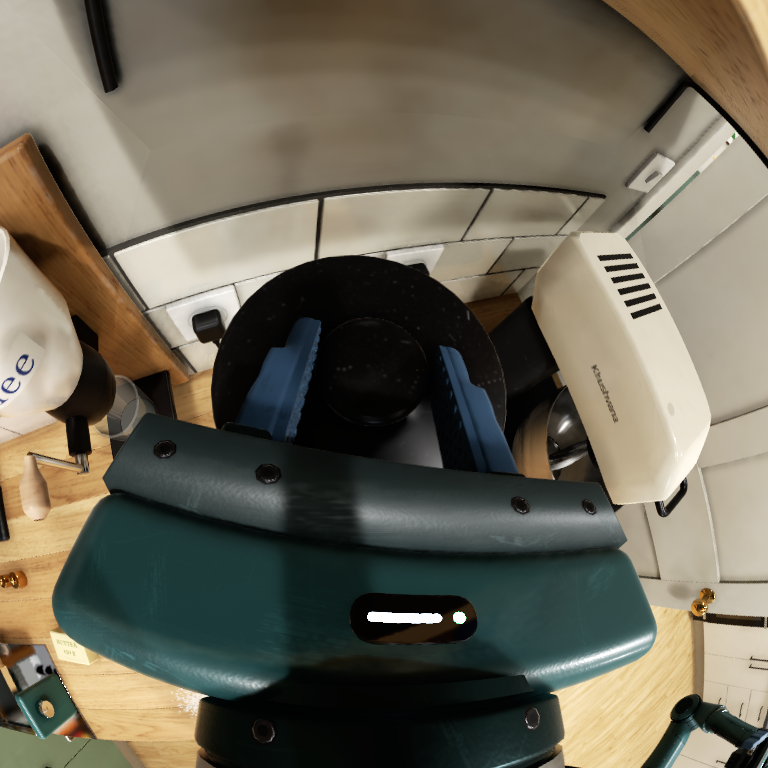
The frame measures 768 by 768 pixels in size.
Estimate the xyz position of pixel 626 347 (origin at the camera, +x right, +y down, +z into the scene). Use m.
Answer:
(0.236, -0.036, 0.279)

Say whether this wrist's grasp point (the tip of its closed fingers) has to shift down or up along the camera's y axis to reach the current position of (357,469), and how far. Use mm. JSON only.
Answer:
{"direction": "down", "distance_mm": 30}

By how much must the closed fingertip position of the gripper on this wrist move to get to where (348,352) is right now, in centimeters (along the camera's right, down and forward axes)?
(-1.2, 0.1, -0.7)

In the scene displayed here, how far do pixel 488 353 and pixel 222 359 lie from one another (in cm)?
13.4

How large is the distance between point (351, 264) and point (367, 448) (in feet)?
0.321

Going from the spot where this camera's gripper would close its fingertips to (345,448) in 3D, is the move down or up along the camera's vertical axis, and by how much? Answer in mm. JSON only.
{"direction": "down", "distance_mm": 42}

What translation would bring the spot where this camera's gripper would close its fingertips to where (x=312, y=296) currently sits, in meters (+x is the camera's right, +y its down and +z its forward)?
(-0.032, -0.029, 0.014)

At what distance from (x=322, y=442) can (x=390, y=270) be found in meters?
0.099

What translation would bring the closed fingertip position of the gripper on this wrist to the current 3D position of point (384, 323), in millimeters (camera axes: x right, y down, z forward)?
(4, -13, 2)

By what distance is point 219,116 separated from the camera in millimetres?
171

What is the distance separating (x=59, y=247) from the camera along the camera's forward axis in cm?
16.5

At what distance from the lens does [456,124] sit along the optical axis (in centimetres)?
25.0

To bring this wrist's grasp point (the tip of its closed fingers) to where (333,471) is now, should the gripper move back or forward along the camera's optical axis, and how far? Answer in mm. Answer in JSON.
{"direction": "back", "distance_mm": 90}

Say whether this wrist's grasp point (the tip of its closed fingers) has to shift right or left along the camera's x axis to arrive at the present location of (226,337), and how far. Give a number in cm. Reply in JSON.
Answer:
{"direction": "left", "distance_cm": 7.1}

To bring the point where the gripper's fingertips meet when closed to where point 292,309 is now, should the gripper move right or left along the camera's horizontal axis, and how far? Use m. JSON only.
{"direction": "left", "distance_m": 0.041}

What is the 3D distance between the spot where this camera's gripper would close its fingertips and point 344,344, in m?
0.015

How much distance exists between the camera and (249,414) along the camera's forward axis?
0.282 ft

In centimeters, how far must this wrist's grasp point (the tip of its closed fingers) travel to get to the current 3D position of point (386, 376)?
1.4

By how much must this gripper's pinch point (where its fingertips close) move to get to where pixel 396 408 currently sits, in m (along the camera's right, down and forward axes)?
(0.009, 0.024, -0.010)

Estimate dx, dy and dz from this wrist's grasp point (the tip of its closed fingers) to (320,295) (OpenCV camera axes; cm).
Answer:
(-2.8, -3.0, 1.5)
